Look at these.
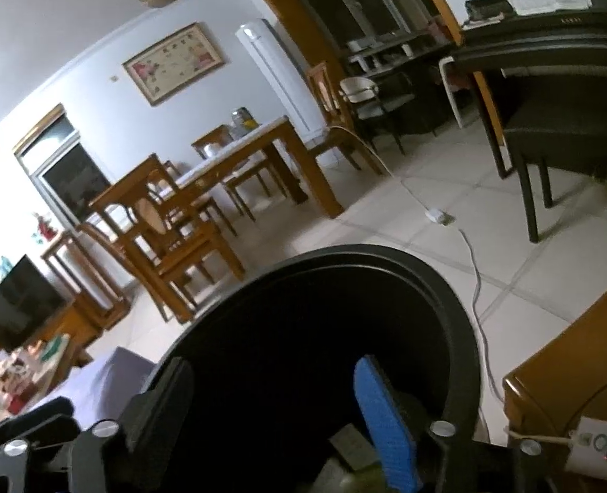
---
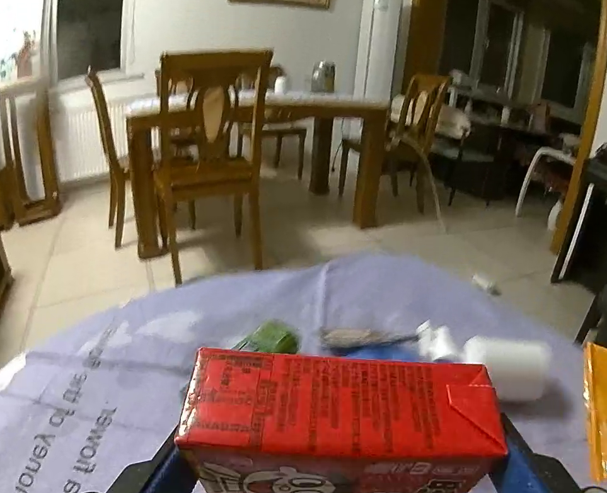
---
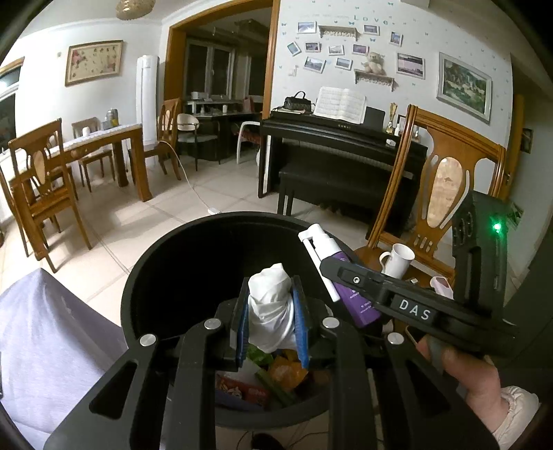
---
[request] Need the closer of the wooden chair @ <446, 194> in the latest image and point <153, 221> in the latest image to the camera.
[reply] the wooden chair @ <446, 194> in the latest image
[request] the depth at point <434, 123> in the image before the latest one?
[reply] 8.7 feet
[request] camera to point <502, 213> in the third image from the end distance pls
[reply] 4.8 feet
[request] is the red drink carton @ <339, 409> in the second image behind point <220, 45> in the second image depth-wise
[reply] no
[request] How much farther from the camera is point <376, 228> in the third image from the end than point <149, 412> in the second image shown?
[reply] 5.7 feet
